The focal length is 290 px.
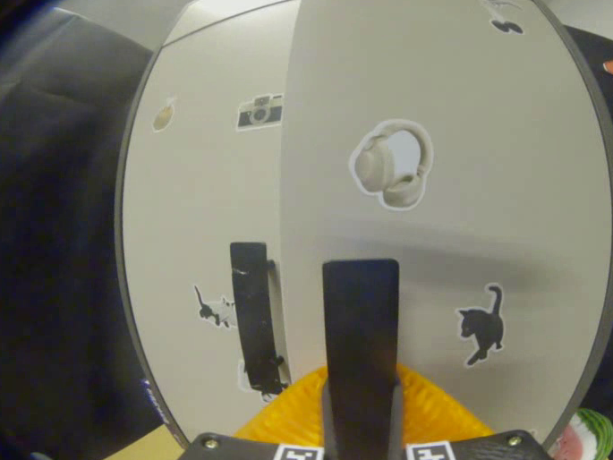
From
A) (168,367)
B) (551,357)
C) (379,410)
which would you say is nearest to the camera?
(379,410)

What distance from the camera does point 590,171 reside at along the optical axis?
0.364ft

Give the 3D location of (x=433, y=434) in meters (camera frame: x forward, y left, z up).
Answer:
(0.065, -0.038, -0.077)

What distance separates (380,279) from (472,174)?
94 mm

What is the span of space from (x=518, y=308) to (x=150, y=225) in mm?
302

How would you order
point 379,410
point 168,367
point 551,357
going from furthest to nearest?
point 168,367, point 551,357, point 379,410

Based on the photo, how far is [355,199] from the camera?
0.520 feet

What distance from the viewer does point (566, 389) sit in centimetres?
11.6

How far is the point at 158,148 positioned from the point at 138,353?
0.253m

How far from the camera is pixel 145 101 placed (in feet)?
0.815

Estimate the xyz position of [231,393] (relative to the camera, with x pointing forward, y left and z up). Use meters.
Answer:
(0.223, 0.079, -0.169)

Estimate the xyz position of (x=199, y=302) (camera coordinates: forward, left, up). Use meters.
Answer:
(0.225, 0.094, -0.067)

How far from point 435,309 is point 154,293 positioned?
245 millimetres

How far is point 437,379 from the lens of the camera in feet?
0.491

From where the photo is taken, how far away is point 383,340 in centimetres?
10.1

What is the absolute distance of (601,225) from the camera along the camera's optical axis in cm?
11.0

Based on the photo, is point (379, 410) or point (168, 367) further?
point (168, 367)

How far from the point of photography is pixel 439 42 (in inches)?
5.39

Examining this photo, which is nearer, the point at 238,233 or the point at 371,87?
the point at 371,87

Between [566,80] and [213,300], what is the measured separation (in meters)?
0.331

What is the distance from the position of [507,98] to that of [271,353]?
25.9 centimetres

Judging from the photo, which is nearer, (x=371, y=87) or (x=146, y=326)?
(x=371, y=87)

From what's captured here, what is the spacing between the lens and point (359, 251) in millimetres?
158
